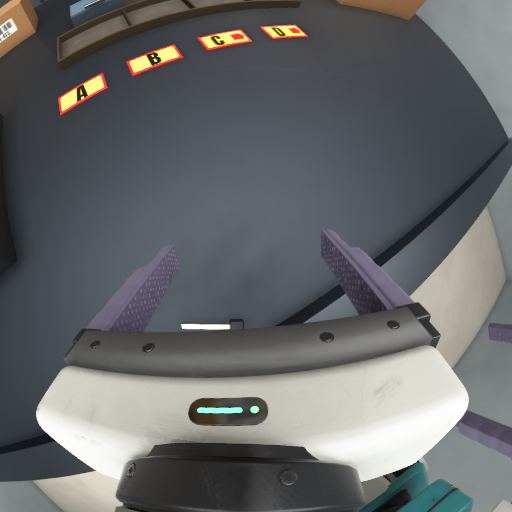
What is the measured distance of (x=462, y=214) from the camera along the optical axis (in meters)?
0.36

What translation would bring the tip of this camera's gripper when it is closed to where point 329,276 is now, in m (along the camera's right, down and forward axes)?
(0.114, 0.035, 0.132)

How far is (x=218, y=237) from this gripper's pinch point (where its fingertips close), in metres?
0.12

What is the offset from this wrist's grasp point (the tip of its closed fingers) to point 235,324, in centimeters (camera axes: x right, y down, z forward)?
(-1.9, 9.0, 8.3)

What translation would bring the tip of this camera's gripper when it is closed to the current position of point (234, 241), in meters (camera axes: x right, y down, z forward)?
(-0.022, -0.014, 0.111)

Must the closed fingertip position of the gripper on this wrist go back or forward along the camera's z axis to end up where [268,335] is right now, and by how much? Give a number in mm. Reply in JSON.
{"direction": "back", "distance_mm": 134}

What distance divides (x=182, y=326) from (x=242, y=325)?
0.252 ft

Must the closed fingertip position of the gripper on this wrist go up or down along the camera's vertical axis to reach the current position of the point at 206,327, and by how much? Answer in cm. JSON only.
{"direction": "down", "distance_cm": 9.6}

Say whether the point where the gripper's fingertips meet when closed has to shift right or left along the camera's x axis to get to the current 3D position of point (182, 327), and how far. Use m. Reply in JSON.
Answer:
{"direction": "left", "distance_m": 0.087}

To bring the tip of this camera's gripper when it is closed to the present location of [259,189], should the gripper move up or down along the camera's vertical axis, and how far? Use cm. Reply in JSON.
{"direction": "up", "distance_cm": 8.9}

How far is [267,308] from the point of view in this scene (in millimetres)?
319

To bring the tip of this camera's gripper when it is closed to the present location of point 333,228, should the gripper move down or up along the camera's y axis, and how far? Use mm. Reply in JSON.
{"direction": "up", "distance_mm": 36}

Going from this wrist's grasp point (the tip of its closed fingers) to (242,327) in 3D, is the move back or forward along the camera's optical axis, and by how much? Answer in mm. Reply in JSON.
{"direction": "forward", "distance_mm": 83}

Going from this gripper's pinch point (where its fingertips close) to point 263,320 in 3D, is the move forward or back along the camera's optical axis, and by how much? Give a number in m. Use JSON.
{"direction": "forward", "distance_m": 0.108}

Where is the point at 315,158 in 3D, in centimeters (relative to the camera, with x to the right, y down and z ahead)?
(9.5, -15.5, 35.4)

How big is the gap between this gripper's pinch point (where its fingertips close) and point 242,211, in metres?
0.13

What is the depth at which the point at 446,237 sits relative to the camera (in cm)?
33.8

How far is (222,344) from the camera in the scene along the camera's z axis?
0.236 feet
